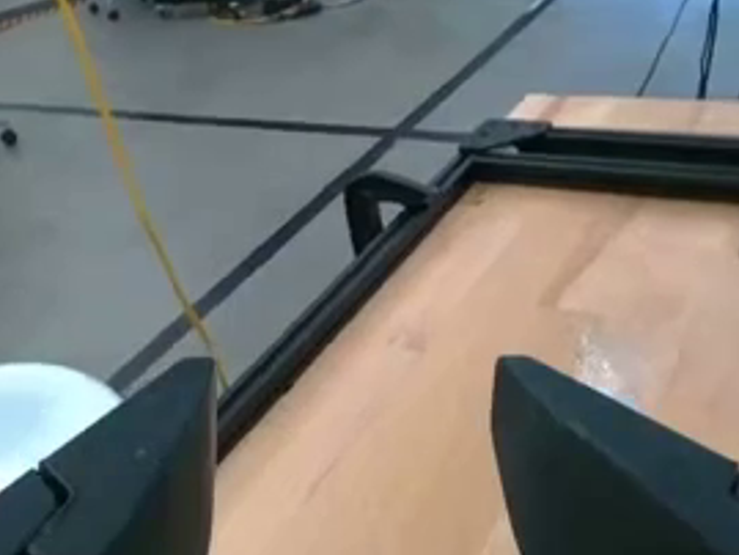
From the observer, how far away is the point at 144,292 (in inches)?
92.84

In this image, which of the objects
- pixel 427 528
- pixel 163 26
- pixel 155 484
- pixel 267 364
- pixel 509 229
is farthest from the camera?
pixel 163 26

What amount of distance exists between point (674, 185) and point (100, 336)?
1.81 metres

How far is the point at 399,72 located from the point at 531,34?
544 millimetres

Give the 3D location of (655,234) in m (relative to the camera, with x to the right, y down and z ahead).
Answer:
(0.195, -0.030, 0.641)

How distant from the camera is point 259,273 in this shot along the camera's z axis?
2343mm

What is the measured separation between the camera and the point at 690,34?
10.612 ft

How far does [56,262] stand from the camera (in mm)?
2597

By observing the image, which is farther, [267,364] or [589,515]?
[267,364]

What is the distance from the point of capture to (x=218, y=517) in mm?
477

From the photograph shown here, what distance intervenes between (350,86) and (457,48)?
0.47 meters

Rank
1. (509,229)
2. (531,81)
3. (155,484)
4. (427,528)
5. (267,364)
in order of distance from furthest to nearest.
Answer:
(531,81) → (509,229) → (267,364) → (427,528) → (155,484)

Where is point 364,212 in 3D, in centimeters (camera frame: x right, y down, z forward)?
(-0.6, -5.3, 72.3)

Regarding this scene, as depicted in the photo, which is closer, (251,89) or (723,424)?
(723,424)

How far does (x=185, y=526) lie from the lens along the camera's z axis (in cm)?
8.6

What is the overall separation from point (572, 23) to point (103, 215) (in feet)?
6.47

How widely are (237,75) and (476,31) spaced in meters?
1.01

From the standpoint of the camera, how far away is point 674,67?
3001 mm

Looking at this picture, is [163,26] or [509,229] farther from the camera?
[163,26]

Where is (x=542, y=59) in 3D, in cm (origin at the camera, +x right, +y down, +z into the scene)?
(61.9, -79.6, 328.5)

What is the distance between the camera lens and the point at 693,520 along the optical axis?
6.9 centimetres

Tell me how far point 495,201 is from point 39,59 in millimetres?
4329

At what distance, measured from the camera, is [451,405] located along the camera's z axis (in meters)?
0.53
